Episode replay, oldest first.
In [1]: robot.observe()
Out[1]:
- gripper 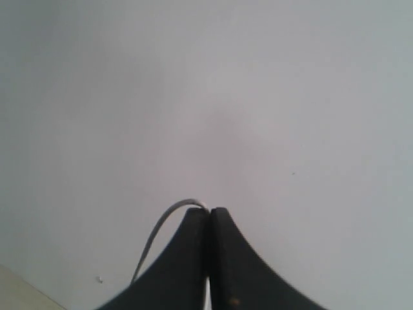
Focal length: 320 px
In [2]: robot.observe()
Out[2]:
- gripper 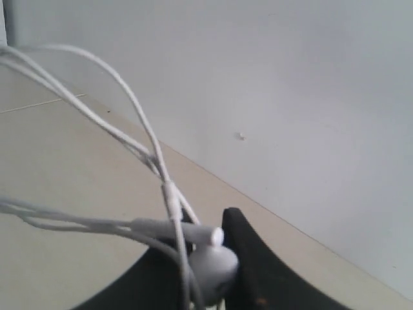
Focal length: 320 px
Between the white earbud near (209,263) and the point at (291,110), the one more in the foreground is the white earbud near (209,263).
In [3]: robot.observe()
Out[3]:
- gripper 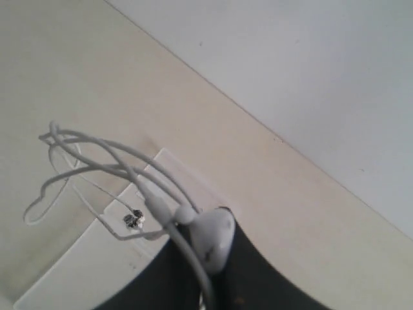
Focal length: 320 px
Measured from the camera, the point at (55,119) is 34 centimeters away.
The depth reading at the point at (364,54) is 28 centimeters.
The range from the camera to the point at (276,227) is 37 centimeters.
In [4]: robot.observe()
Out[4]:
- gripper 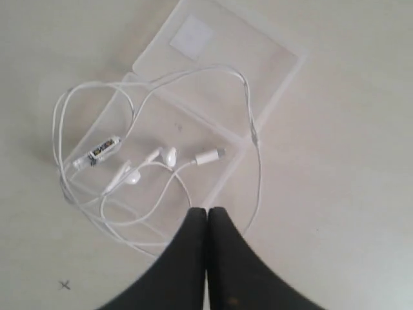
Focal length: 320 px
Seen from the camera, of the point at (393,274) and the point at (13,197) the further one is the point at (393,274).
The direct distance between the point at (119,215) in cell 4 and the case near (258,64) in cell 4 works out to 17 centimeters.
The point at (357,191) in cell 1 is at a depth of 53 centimeters.
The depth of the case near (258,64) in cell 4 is 27 centimeters.
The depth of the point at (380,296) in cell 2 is 54 centimeters.
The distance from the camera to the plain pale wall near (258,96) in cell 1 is 57 centimeters.
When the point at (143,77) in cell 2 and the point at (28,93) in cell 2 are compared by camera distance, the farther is the point at (28,93) in cell 2.
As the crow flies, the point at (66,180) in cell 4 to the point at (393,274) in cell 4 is 29 centimeters.
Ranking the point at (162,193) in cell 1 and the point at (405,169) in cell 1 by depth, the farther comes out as the point at (162,193) in cell 1.
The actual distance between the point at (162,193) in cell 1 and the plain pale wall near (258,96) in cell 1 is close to 28 centimeters.
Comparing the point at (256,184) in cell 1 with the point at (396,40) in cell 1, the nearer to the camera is the point at (396,40) in cell 1.
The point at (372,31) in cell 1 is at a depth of 50 centimeters.
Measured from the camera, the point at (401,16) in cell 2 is 42 centimeters away.
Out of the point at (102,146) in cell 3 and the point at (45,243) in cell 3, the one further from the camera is the point at (102,146) in cell 3.
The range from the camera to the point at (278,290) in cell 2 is 7 centimeters.
